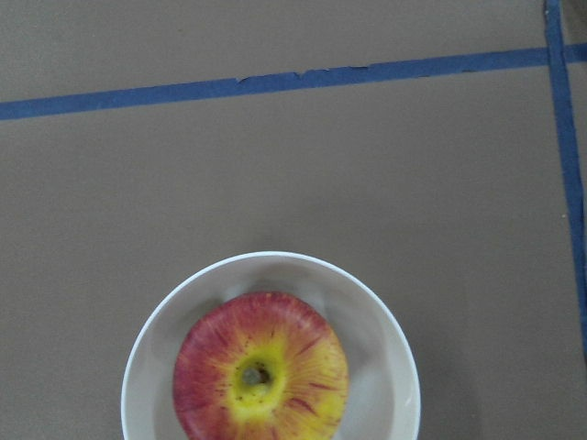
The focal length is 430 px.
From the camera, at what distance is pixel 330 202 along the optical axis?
0.222m

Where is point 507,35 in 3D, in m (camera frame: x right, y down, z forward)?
(0.112, -0.098, 0.223)

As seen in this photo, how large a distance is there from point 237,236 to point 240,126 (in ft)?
0.193

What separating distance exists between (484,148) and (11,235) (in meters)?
0.254

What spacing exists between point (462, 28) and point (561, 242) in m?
0.122

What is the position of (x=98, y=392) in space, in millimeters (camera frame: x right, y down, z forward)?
(-102, 89, 221)

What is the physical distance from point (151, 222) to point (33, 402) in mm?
113

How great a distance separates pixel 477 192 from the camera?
220mm

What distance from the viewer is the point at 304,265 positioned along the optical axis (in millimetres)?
194

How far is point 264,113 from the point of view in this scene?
22.5cm

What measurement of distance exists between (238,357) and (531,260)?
155 millimetres

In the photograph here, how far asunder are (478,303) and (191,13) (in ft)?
0.706

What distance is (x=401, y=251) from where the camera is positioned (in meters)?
0.220

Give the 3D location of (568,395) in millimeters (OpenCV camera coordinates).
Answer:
(138, 88, 213)

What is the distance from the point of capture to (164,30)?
230mm

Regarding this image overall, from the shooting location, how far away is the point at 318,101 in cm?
22.5

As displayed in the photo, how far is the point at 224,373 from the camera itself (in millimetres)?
167

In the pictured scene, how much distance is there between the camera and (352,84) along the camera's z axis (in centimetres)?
22.5
